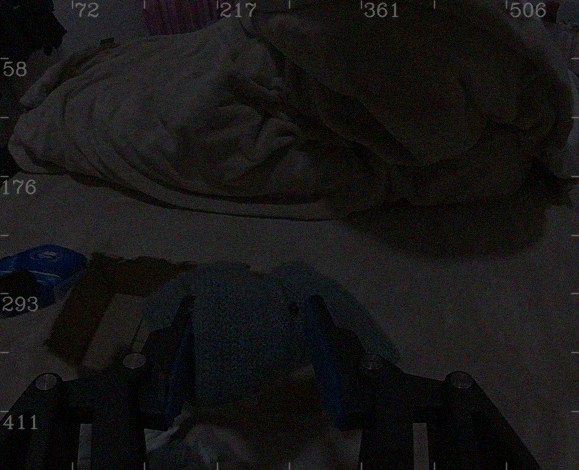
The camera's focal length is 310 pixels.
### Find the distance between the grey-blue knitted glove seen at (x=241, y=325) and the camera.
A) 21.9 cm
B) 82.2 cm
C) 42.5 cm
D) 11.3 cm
D)

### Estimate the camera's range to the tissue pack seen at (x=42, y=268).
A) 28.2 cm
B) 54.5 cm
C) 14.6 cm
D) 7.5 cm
C)

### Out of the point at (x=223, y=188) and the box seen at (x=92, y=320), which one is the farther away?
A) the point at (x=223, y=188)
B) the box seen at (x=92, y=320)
A)

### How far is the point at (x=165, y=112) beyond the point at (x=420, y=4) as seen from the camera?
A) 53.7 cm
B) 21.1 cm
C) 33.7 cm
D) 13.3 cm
B)

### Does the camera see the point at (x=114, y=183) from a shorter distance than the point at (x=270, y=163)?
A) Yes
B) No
B)

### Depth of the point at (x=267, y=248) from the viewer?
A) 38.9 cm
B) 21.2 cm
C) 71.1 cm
A)

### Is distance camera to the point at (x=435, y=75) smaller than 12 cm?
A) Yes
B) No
B)

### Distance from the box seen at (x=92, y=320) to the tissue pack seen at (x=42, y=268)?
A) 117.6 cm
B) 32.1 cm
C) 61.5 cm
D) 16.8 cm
D)

